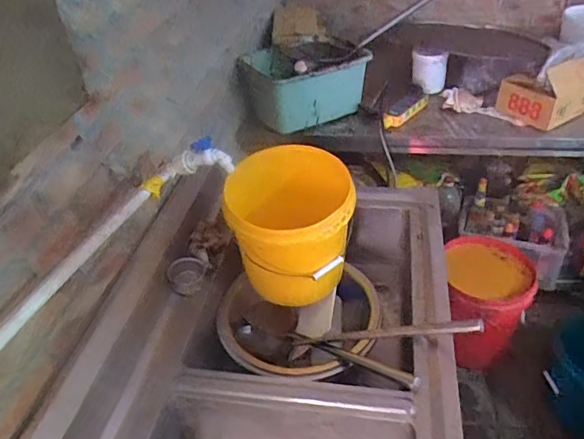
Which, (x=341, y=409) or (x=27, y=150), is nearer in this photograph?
(x=27, y=150)

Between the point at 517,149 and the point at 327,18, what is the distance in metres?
1.283

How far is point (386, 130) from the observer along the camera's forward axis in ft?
4.765

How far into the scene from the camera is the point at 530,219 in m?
1.703

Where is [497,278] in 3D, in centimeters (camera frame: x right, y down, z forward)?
(67.5, 19.4, 159.0)

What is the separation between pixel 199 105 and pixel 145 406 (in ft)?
2.534

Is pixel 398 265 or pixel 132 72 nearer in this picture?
pixel 132 72

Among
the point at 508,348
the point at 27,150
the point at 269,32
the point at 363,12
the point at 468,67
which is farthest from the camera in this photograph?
the point at 363,12

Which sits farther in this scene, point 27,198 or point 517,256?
point 517,256

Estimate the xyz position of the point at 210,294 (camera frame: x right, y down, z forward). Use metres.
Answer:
(-0.173, 0.160, 1.029)

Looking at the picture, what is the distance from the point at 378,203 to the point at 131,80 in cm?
63.7

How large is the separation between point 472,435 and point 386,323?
580mm

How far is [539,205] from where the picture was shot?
5.587ft

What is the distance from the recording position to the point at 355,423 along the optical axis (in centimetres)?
77.9

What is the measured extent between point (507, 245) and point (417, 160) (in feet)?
1.323

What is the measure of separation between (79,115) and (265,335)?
60.2cm

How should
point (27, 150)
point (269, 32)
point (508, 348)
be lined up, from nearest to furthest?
point (27, 150)
point (508, 348)
point (269, 32)

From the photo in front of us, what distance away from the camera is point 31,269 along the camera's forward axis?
0.675m

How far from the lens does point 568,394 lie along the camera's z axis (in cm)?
141.1

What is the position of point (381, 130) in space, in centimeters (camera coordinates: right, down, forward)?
(26.4, -26.3, 142.3)

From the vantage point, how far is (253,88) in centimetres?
143.4

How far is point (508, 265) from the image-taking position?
158.7 centimetres

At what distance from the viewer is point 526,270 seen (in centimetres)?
159.3
